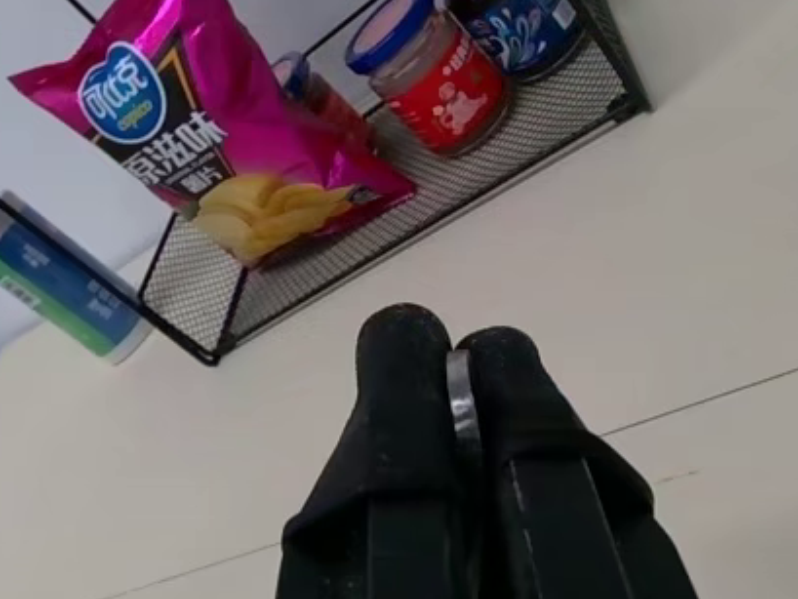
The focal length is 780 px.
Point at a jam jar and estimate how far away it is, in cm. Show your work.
Location: (412, 51)
Endpoints: (373, 13), (488, 132)
Span in the image = sqrt((488 - 373)^2 + (132 - 13)^2) = 165 px
True span: about 8.8 cm
Depth = focal length * true span / span in the image = 780 * 8.8 / 165 = 41.6 cm
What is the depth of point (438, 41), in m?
0.393
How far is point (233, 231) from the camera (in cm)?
45.0
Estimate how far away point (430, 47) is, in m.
0.392
